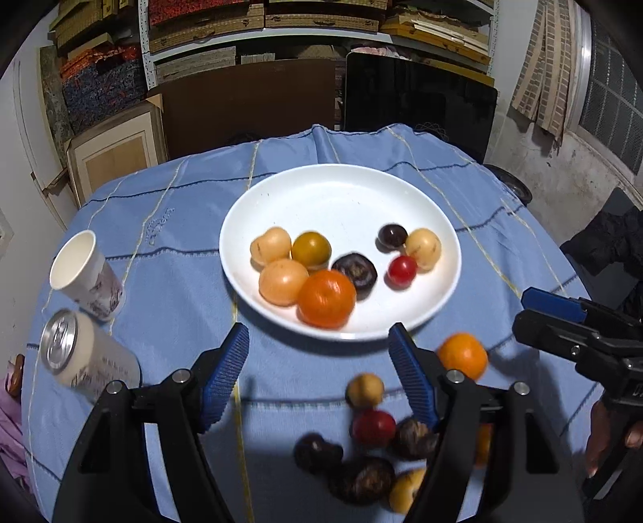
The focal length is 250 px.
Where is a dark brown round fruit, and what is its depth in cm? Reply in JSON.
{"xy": [369, 471], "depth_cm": 12.0}
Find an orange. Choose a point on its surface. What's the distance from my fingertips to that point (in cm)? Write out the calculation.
Where the fingertips would meet: pixel (317, 329), depth ≈ 13.1 cm
Orange: pixel (326, 297), depth ≈ 18.4 cm
Ahead = object depth - fingertip depth = 18.4 - 13.1 = 5.3 cm
Right of the fingertips ≈ 0.7 cm
Down from the fingertips ≈ -1.1 cm
Total distance = √(ahead² + right² + down²) = √(5.3² + 0.7² + (-1.1)²) = 5.5 cm
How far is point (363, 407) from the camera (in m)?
0.155
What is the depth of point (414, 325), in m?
0.178
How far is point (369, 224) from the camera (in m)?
0.296
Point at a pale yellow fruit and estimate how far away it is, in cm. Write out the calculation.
Pixel: (273, 246)
Edges: (250, 253), (290, 238)
Apparent span = √((290 - 250)² + (253 - 238)²) = 43 px
Actual span ≈ 4.0 cm
Depth = focal length · actual span / apparent span = 250 · 4.0 / 43 = 23.3 cm
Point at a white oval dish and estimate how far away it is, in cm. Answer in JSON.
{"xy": [342, 202], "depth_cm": 32.1}
